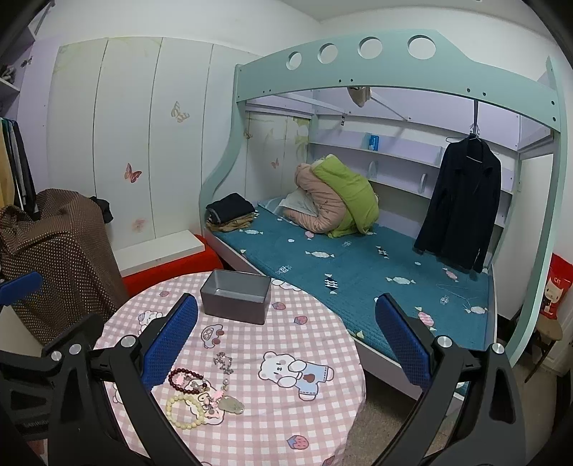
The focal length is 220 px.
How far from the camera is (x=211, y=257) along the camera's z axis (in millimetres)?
1389

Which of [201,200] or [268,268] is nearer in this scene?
[268,268]

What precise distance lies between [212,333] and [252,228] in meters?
1.180

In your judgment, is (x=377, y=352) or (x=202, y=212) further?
(x=202, y=212)

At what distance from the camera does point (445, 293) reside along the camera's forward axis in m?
0.948

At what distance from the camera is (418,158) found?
1404mm

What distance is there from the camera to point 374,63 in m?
0.656

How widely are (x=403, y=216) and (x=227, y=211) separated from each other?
1.380 metres

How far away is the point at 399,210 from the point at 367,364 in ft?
4.339

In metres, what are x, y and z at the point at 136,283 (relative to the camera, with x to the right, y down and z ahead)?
(-0.871, 0.292, 1.054)

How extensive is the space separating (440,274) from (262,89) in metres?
1.610

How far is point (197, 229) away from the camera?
1.628m

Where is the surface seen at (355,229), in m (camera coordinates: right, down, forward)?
(0.524, -0.025, 1.613)

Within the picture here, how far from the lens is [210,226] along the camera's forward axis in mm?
1513

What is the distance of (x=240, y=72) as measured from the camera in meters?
1.294

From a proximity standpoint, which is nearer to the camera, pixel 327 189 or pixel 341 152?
pixel 327 189

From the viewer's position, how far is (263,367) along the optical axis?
1.146ft
